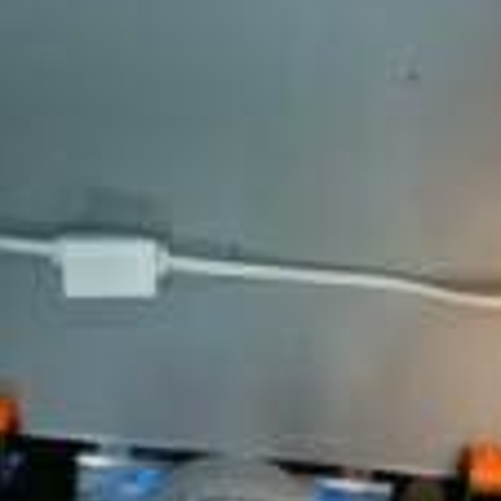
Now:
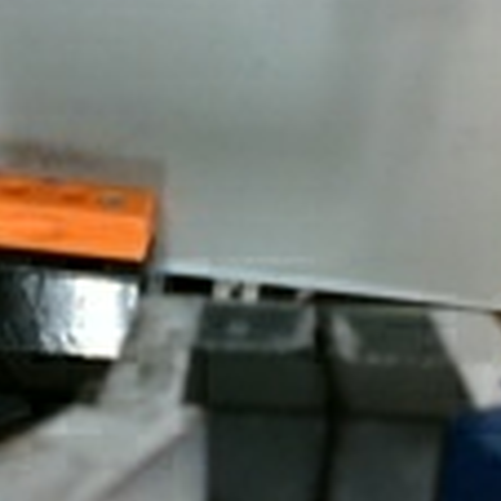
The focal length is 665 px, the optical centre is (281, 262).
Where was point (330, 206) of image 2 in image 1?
[103, 398]
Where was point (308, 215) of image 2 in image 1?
[93, 403]
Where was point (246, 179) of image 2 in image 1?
[59, 386]
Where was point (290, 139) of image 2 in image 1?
[78, 367]
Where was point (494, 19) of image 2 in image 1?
[163, 316]
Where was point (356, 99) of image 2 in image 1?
[107, 349]
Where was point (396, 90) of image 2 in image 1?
[125, 345]
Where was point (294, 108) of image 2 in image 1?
[78, 354]
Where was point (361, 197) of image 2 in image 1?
[118, 393]
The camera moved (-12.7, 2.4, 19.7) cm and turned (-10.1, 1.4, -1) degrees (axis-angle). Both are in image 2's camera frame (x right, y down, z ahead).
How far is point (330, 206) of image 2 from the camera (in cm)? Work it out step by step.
In image 1: (103, 398)
Lens distortion: small
Without the rotation = (103, 398) rotated by (10.1, -1.4, 1) degrees = (88, 276)
Disparity in x = 88 − 330 = -242 px
Pixels from centre = 88 − 281 = -193 px
Depth = (focal length × move right − pixels from centre × move ahead) ÷ disparity = (665 × (-12.7) − (-193) × 19.7) ÷ (-242) = (-8445.5 − (-3802.1)) ÷ (-242) = -4643.4 ÷ (-242) = 19.2 cm
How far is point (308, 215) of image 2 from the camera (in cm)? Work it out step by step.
In image 1: (93, 403)
Lens distortion: small
Without the rotation = (93, 403) rotated by (10.1, -1.4, 1) degrees = (78, 281)
Disparity in x = 78 − 308 = -230 px
Pixels from centre = 78 − 281 = -203 px
Depth = (focal length × move right − pixels from centre × move ahead) ÷ disparity = (665 × (-12.7) − (-203) × 19.7) ÷ (-230) = (-8445.5 − (-3999.1)) ÷ (-230) = -4446.4 ÷ (-230) = 19.3 cm
